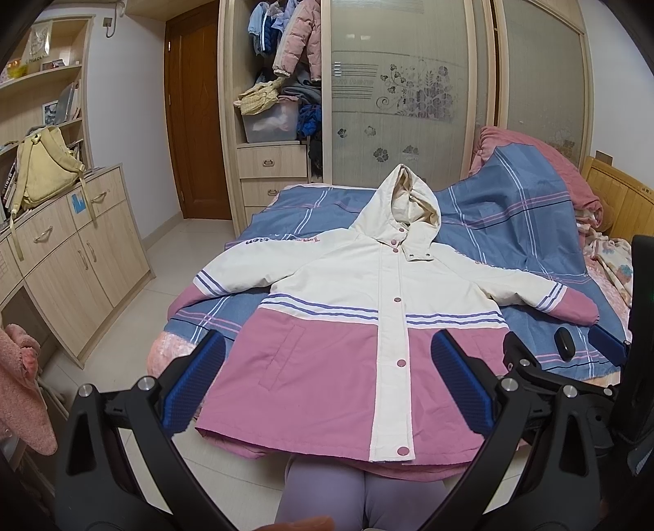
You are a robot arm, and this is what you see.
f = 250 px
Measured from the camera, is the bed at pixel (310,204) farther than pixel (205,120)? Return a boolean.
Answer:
false
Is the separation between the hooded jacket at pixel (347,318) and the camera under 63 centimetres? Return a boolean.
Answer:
true
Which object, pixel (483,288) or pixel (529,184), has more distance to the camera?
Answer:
pixel (529,184)
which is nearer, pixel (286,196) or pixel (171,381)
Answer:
pixel (171,381)
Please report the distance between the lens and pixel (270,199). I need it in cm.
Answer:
151.8
